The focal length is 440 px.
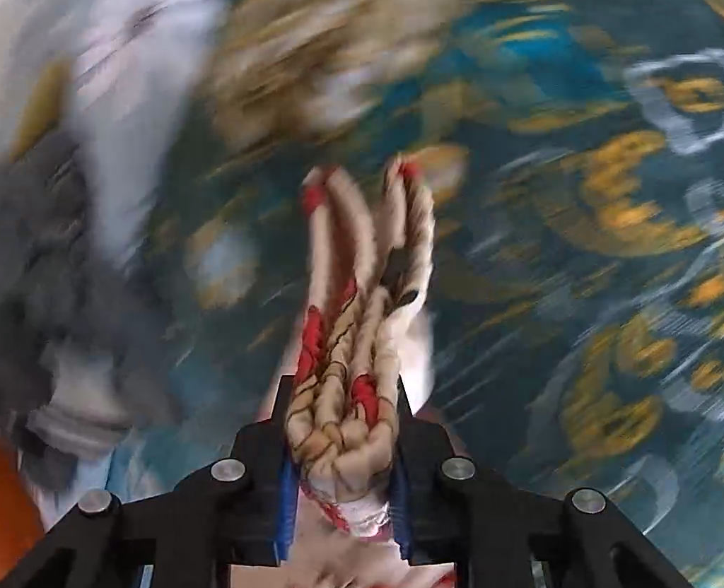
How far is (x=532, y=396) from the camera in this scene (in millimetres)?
199

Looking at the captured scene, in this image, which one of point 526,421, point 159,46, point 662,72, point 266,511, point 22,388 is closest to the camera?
point 266,511

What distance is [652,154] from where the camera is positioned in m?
0.155

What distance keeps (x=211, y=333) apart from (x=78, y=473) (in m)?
0.451

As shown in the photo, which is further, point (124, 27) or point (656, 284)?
point (124, 27)

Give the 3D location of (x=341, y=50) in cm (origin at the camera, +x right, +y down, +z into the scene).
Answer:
(-1.1, -15.4, 24.5)

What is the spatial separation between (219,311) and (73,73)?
0.337 meters

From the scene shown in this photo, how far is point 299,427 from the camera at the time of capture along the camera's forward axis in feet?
0.318

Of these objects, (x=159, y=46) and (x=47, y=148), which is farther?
(x=47, y=148)

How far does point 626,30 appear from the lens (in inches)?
5.92

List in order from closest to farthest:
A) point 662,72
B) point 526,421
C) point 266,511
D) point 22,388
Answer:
point 266,511 → point 662,72 → point 526,421 → point 22,388

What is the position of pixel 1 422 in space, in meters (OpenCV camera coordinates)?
(-0.472, 0.180, 0.409)

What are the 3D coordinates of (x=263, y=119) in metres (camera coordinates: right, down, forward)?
(-0.070, -0.125, 0.289)

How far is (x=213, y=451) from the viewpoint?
364 millimetres

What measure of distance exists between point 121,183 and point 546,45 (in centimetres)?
36.4

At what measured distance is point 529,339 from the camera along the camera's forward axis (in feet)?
0.650

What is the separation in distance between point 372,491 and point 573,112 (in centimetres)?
18.1

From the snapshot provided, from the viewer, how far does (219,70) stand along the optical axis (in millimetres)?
314

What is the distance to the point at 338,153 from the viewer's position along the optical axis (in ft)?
0.834

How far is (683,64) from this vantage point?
137 millimetres

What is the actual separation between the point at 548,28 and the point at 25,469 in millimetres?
866

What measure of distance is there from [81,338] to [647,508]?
1.731 ft

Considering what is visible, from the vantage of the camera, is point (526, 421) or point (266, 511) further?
point (526, 421)
